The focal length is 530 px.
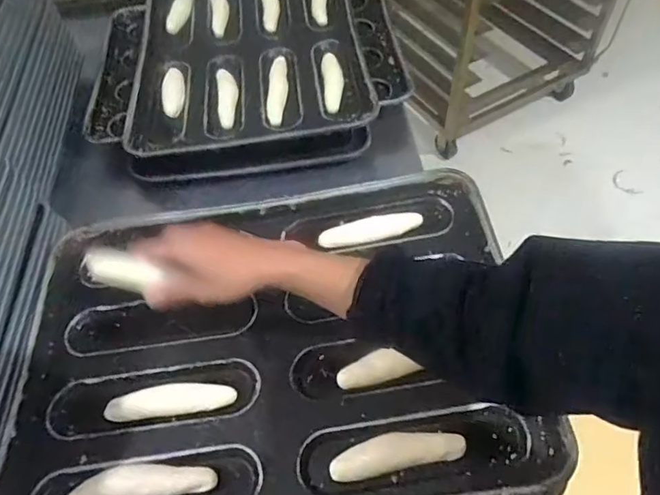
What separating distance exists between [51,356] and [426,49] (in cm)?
190.8

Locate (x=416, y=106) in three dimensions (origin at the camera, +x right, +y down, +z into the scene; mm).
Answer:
(350, -567, 2090)

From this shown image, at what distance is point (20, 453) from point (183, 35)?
76.0cm

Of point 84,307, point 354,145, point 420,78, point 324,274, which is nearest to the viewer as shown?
point 324,274

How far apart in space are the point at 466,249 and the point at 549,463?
238 millimetres

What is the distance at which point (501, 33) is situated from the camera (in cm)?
233.6

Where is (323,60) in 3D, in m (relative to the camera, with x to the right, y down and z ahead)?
(-0.011, -0.326, 0.906)

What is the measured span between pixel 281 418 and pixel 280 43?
707 millimetres

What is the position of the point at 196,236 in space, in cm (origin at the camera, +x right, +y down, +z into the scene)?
(-12.5, -1.1, 49.7)

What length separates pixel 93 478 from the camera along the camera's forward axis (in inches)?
19.82

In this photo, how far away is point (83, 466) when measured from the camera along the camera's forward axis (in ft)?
1.688

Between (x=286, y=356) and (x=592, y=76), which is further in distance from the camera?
(x=592, y=76)

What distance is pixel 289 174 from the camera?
2.775 feet

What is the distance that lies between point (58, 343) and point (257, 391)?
23.9 centimetres

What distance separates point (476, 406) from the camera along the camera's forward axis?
0.504 meters

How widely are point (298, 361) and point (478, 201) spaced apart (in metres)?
0.289

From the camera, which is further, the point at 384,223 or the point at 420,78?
the point at 420,78

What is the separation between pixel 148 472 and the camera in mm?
495

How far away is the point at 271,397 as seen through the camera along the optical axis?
0.537 m

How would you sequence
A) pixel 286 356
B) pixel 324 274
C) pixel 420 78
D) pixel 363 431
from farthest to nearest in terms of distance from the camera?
1. pixel 420 78
2. pixel 286 356
3. pixel 363 431
4. pixel 324 274

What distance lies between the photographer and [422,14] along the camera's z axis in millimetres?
2024

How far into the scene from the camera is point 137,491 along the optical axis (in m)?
0.488
